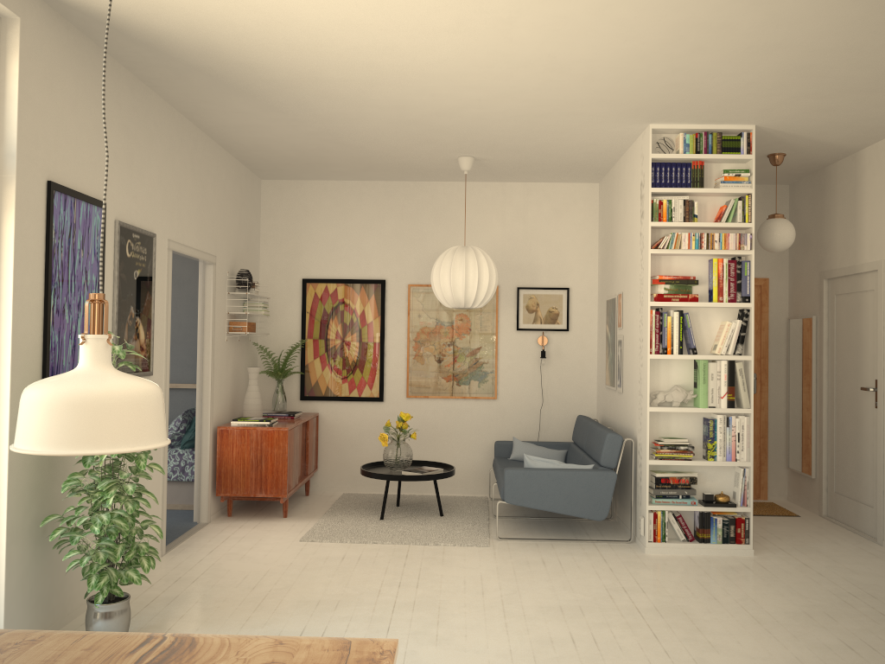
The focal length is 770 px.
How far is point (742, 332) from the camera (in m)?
5.228
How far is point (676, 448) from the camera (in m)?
5.255
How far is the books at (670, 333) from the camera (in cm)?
527.7
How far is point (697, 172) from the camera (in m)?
5.310
